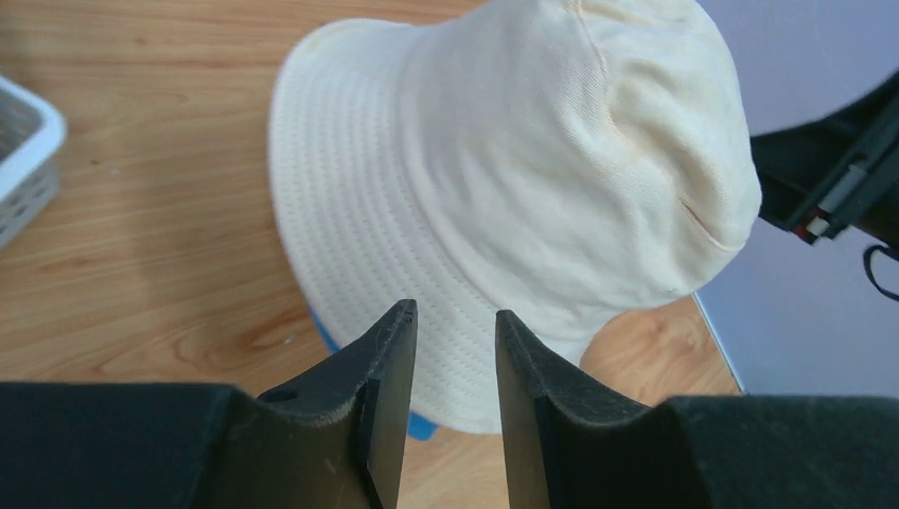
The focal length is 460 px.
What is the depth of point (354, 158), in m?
0.200
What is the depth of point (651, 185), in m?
0.173
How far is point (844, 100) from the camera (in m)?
0.528
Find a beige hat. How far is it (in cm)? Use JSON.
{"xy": [510, 159], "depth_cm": 17.8}
